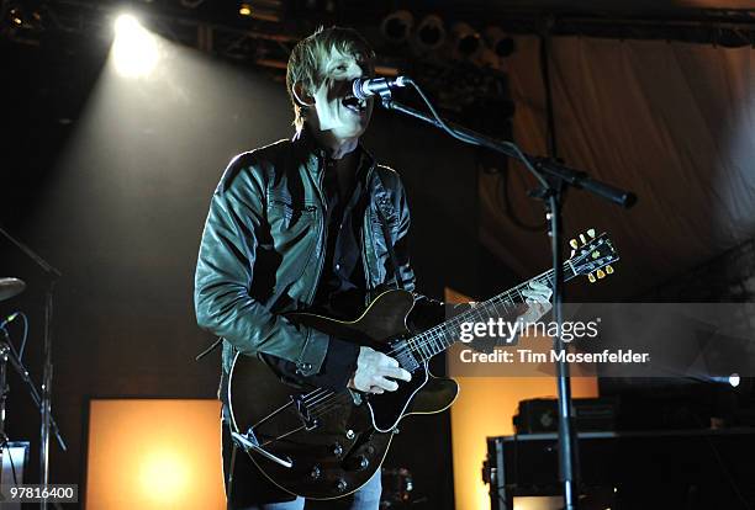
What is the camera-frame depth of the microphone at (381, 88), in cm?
258.2
